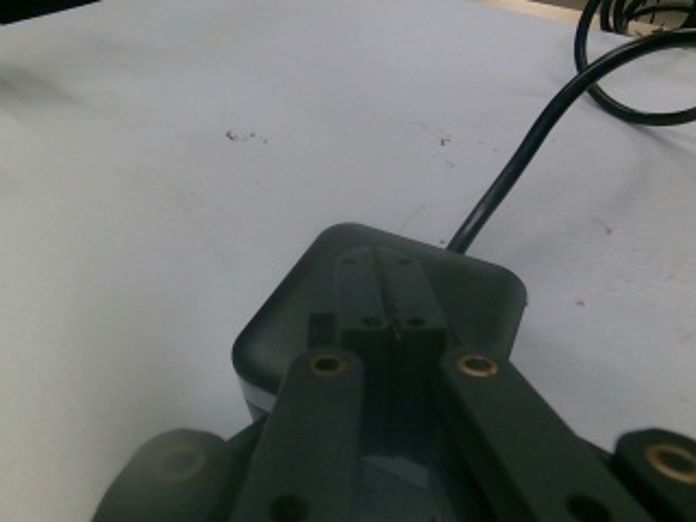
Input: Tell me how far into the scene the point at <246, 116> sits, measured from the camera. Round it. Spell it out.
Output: Thirty-one centimetres
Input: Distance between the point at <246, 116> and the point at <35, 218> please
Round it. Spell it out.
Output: Fourteen centimetres
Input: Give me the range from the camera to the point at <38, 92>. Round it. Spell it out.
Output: Thirty-five centimetres
